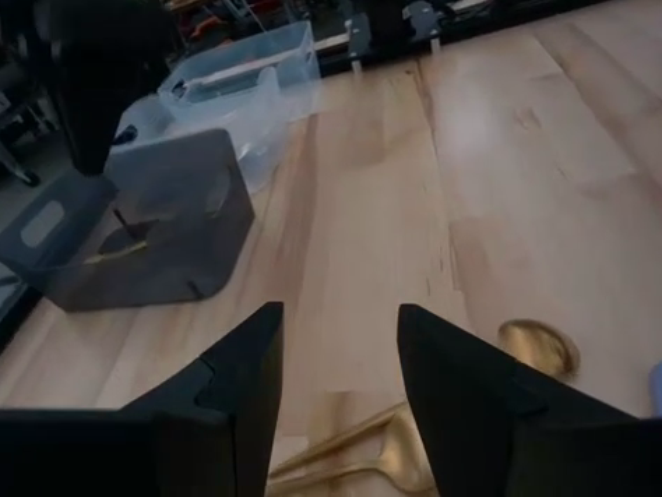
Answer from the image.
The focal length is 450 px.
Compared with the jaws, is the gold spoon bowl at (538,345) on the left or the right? right
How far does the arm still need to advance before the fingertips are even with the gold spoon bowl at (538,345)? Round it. approx. 4 in
